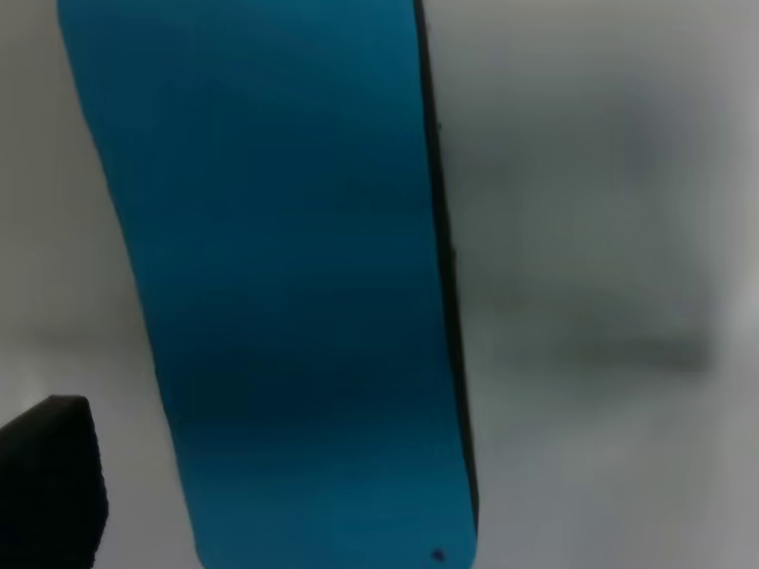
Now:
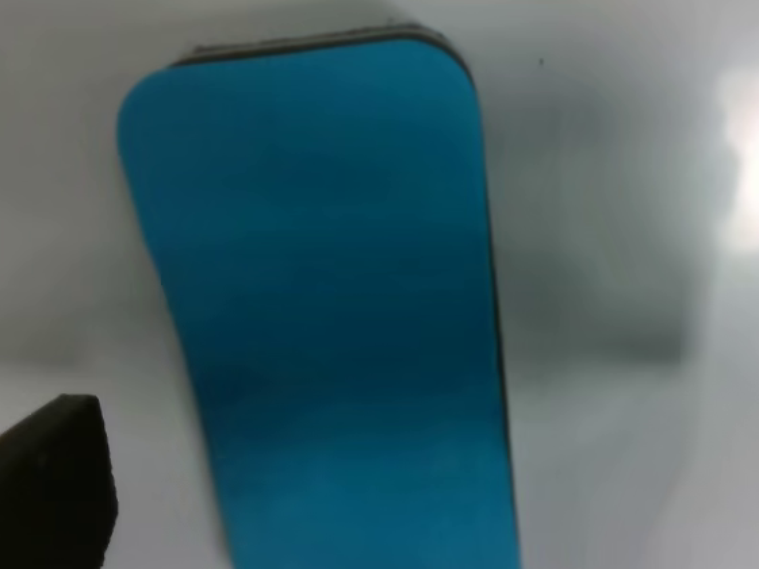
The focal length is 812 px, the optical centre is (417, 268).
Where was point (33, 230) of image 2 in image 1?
[17, 140]
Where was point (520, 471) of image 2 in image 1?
[478, 400]
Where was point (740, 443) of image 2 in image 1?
[700, 380]
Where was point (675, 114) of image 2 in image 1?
[629, 33]
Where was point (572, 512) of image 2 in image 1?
[531, 446]
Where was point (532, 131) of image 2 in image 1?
[488, 49]
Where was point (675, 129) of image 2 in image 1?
[629, 48]
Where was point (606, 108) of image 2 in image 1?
[561, 27]
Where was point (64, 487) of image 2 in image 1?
on the gripper
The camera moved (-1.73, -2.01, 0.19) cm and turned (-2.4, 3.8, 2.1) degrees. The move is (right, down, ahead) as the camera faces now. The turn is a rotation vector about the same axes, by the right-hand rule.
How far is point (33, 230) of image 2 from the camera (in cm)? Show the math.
Match in image 1: (17, 140)
Lens distortion: small
Corrected for the turn = (17, 140) rotated by (2.4, -3.8, -2.1) degrees = (-61, 116)
Disparity in y = 116 − 230 = -114 px
Pixels from centre = 116 − 268 = -152 px
Depth = (focal length × move down − pixels from centre × move ahead) ÷ disparity = (812 × (-2.01) − (-152) × 0.19) ÷ (-114) = (-1632.12 − (-28.88)) ÷ (-114) = -1603.24 ÷ (-114) = 14.1 cm
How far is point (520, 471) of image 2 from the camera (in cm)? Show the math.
Match in image 1: (478, 400)
Lens distortion: small
Corrected for the turn = (478, 400) rotated by (2.4, -3.8, -2.1) degrees = (428, 364)
Disparity in y = 364 − 471 = -107 px
Pixels from centre = 364 − 268 = 96 px
Depth = (focal length × move down − pixels from centre × move ahead) ÷ disparity = (812 × (-2.01) − 96 × 0.19) ÷ (-107) = (-1632.12 − 18.24) ÷ (-107) = -1650.36 ÷ (-107) = 15.4 cm
